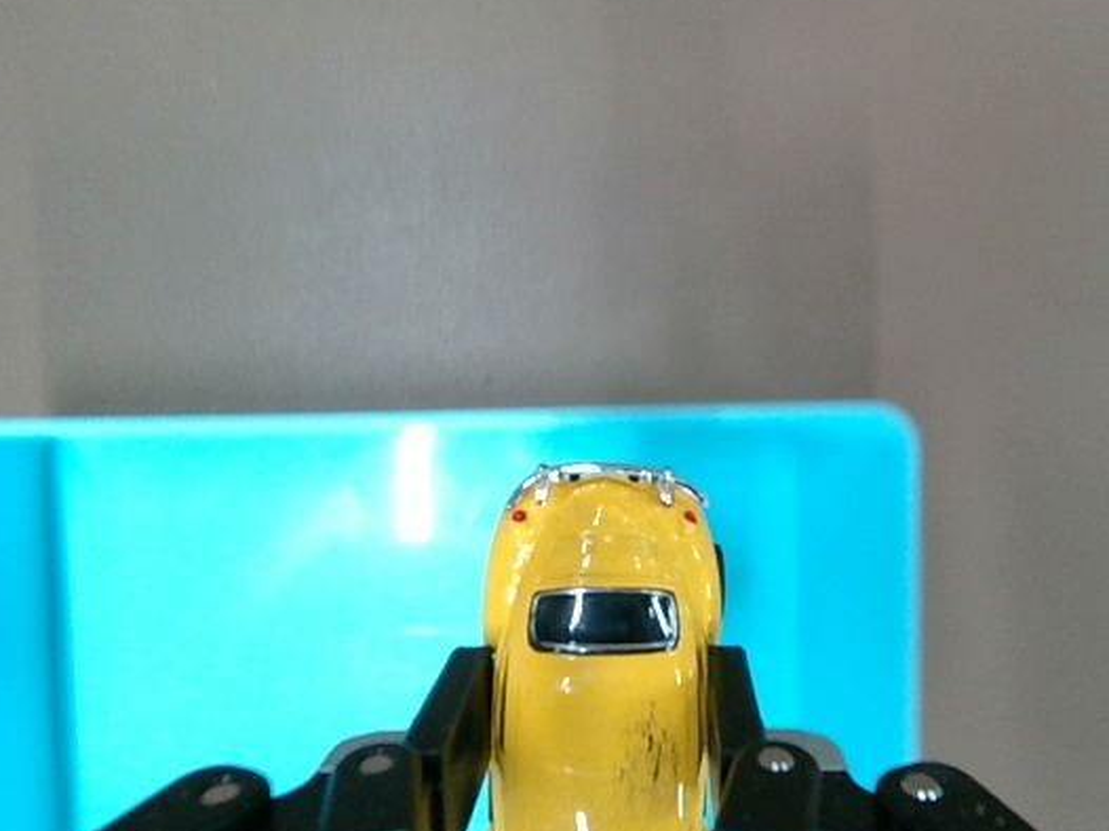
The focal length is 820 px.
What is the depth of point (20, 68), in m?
0.309
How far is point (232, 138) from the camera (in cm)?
31.7
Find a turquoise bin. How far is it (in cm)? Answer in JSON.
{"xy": [222, 589], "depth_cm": 32.1}
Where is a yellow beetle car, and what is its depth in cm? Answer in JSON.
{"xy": [601, 614], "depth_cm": 14.5}
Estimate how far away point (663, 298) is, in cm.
33.5
